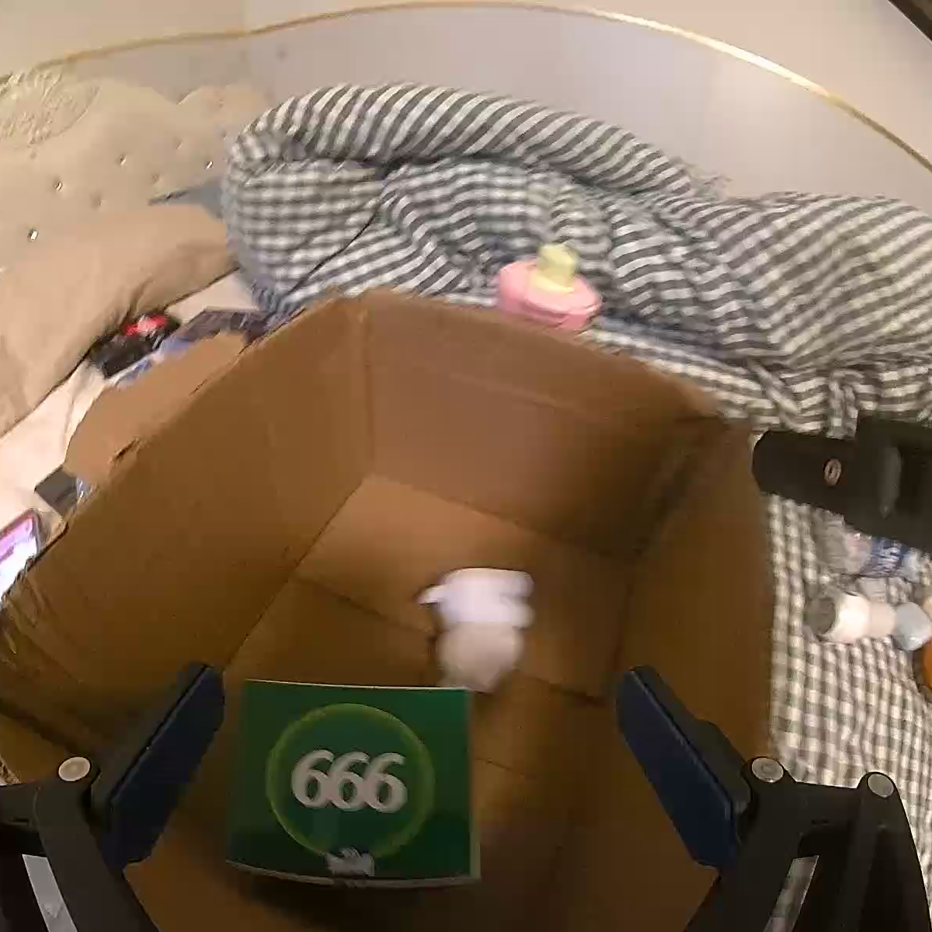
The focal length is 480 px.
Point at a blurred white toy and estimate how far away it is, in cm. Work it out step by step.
Pixel: (481, 626)
Edge pixels: (475, 567), (478, 691)
Apparent size = sqrt((478 - 475)**2 + (691 - 567)**2) = 124 px
Real size ~ 6.4 cm
Depth = focal length * real size / apparent size = 480 * 6.4 / 124 = 24.8 cm
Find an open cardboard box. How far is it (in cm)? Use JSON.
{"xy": [516, 405], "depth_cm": 25.5}
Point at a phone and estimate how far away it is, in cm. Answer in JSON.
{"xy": [11, 560], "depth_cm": 27.4}
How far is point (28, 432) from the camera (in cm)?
39.7
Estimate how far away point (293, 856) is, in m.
0.13
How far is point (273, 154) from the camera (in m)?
0.34
